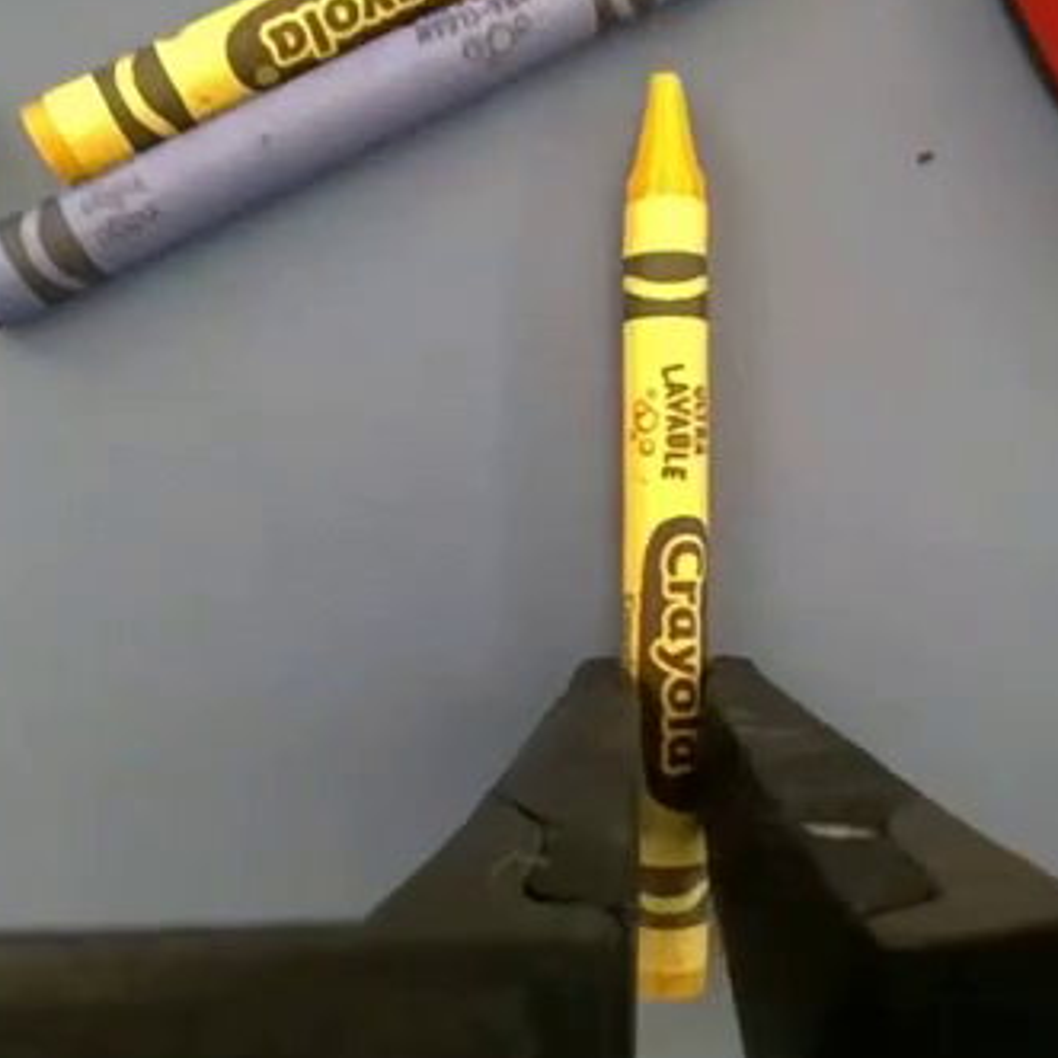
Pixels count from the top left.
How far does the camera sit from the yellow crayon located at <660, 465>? 9.4 centimeters
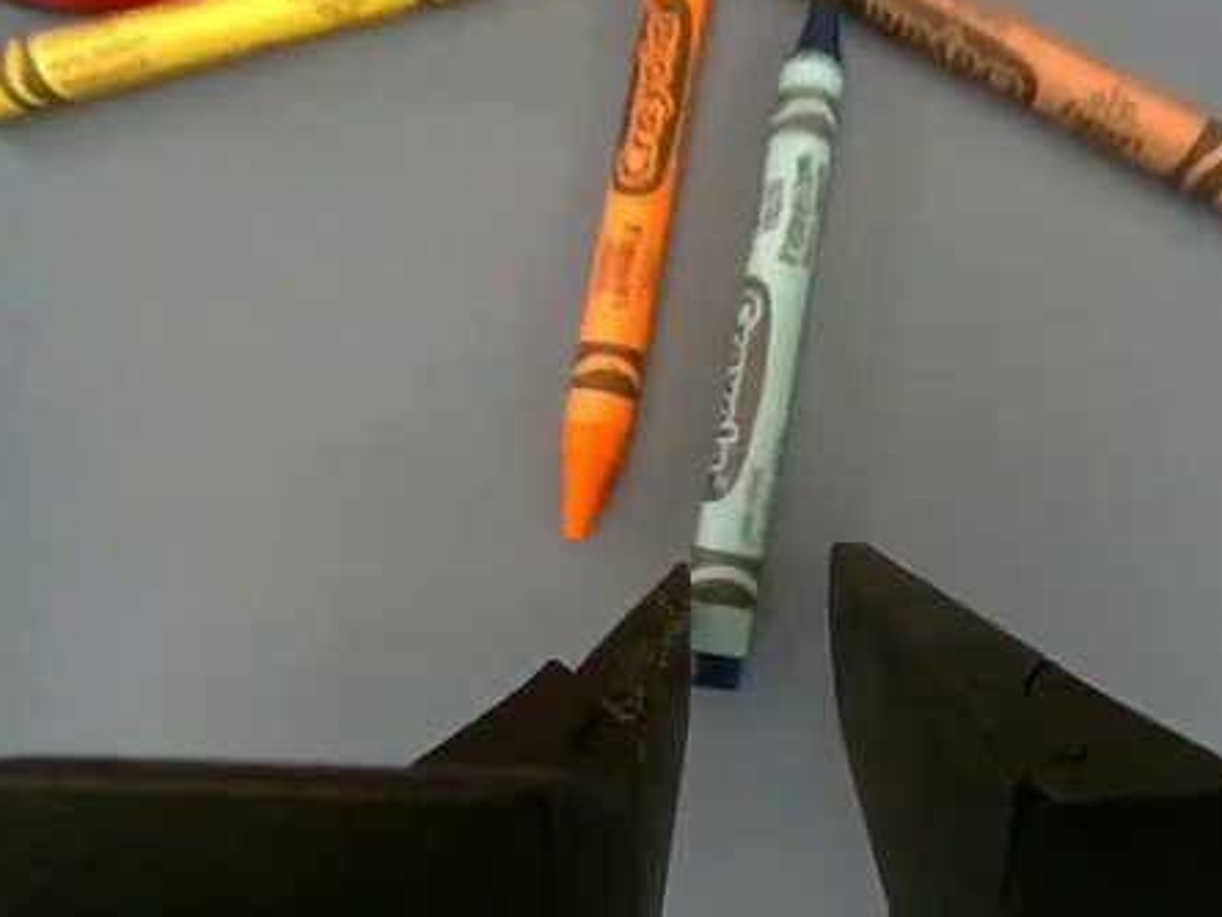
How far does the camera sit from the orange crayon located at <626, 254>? 11.6 centimeters
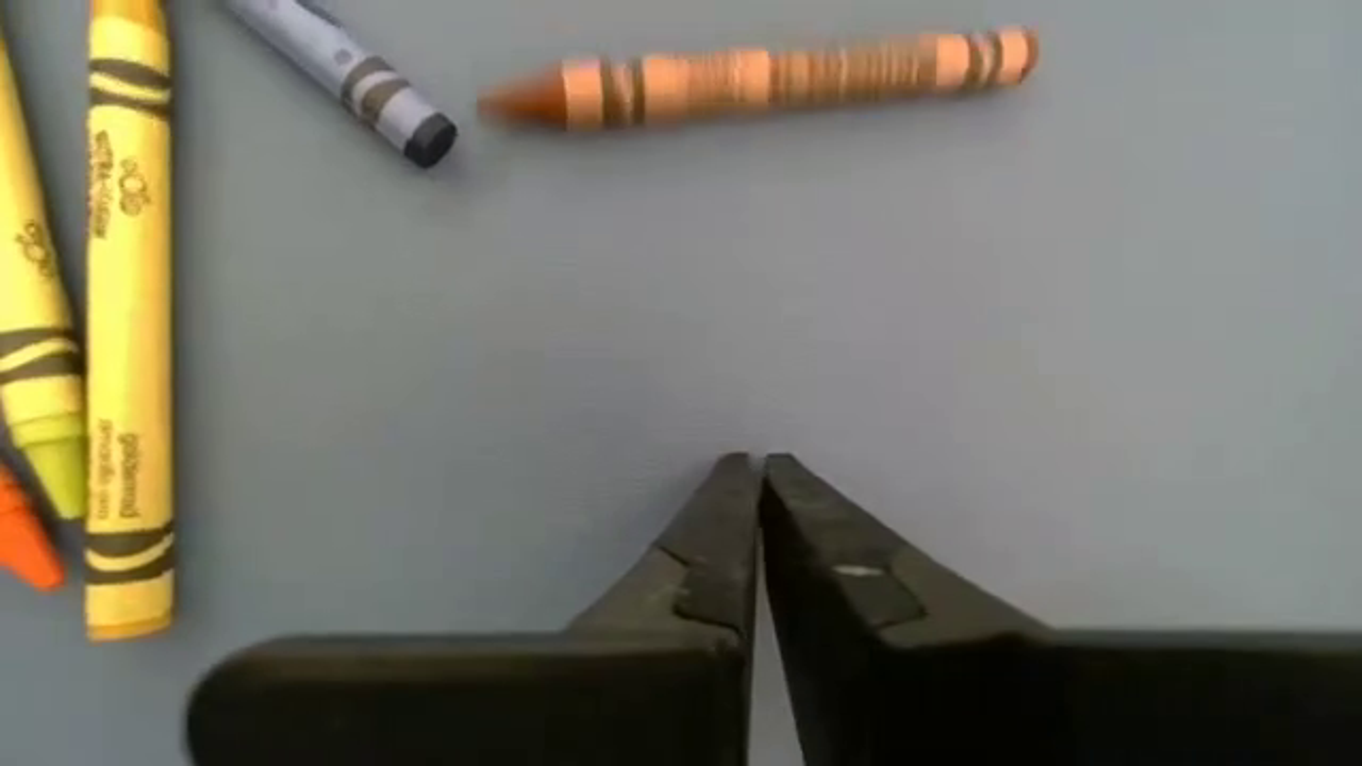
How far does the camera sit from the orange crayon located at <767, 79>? 10.5 centimeters
